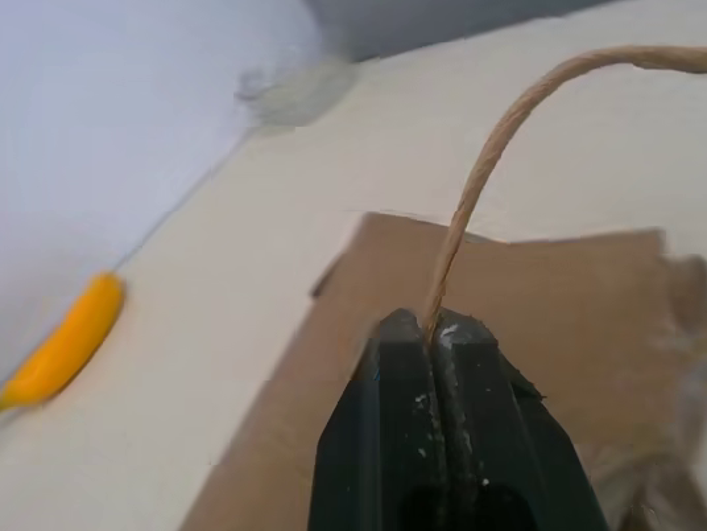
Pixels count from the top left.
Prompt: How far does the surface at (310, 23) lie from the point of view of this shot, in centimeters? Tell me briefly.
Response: Measured from the camera, the surface at (310, 23) is 82.9 centimeters away.

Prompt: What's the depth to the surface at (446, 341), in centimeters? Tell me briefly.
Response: The camera is separated from the surface at (446, 341) by 7.8 centimeters.

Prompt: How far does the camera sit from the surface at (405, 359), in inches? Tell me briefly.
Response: The camera is separated from the surface at (405, 359) by 3.0 inches.

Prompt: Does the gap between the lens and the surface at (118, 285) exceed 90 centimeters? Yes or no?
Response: no

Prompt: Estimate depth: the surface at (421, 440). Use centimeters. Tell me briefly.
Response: Along the camera's viewing axis, the surface at (421, 440) is 6.2 centimeters out.

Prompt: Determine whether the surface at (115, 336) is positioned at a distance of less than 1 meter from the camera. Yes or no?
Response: yes

